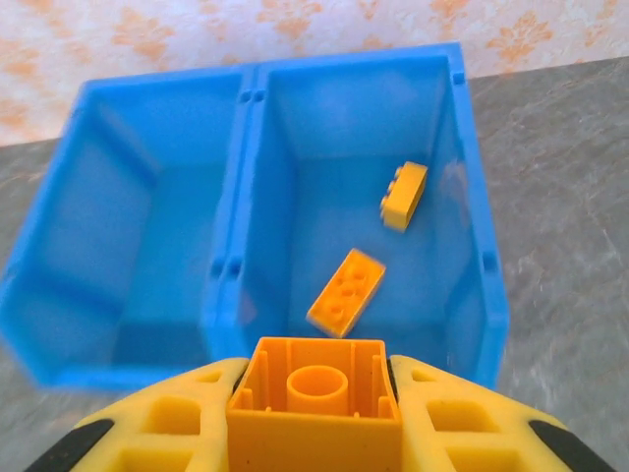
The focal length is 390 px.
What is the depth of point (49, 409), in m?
0.316
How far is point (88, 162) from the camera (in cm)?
30.9
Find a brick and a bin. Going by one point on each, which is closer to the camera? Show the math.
Brick: at (314, 403), depth ≈ 7.1 cm
Bin: at (472, 196), depth ≈ 22.2 cm
Depths: 7.1 < 22.2
Closer to the camera: brick
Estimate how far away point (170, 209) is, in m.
0.383
